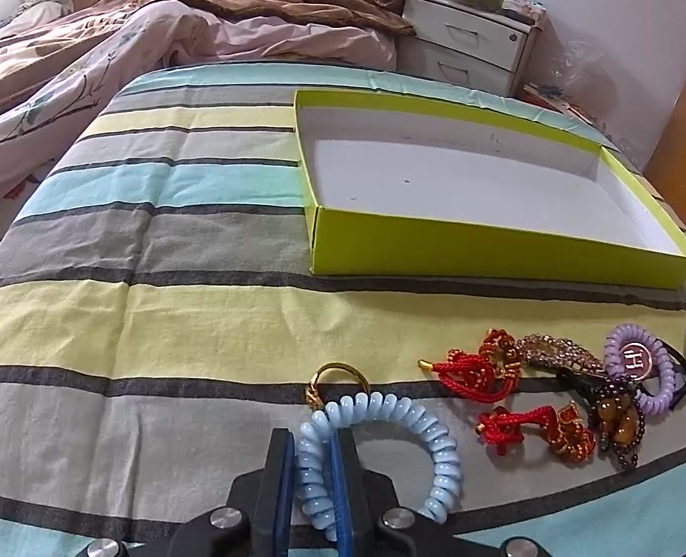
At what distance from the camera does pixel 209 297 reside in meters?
0.156

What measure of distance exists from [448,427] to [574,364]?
0.239ft

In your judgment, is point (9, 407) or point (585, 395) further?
point (585, 395)

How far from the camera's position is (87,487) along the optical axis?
0.310 ft

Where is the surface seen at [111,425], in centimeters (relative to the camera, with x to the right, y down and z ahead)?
(-7.8, 4.8, 11.2)

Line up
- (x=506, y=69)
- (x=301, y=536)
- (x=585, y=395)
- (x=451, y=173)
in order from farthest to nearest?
(x=506, y=69) > (x=451, y=173) > (x=585, y=395) > (x=301, y=536)

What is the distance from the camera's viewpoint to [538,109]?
0.420 m

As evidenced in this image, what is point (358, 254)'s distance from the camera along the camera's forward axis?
167 millimetres

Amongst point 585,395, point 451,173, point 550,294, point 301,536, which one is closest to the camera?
point 301,536

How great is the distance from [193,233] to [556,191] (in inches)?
10.19

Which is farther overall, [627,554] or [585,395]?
[585,395]

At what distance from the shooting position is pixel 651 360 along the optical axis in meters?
0.156

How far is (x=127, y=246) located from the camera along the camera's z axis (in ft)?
0.550

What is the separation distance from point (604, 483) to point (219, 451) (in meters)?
0.151

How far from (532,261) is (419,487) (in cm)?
12.3

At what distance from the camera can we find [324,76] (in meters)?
0.366

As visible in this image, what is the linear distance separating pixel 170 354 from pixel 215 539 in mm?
86

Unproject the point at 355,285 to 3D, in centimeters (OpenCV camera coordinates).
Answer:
(0.5, 0.3, 17.3)

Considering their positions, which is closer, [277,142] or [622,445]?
[622,445]

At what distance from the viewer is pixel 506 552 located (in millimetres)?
60

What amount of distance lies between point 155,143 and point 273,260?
5.73 inches

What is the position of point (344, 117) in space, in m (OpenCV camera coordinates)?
(0.003, -0.115, 0.269)

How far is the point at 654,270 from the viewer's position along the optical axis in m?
0.202
